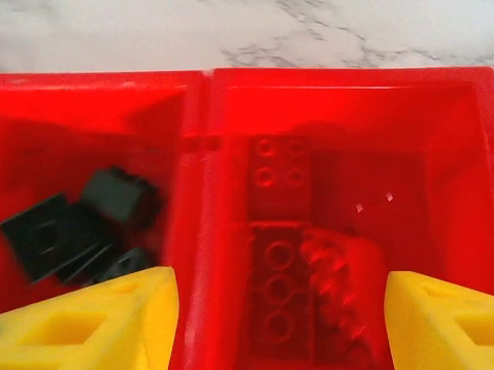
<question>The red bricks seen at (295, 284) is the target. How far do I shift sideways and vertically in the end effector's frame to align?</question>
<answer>right by 6 mm, down by 76 mm</answer>
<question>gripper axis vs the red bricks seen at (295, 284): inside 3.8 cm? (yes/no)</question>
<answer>no</answer>
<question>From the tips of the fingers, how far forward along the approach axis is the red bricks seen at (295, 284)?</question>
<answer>approximately 78 mm</answer>
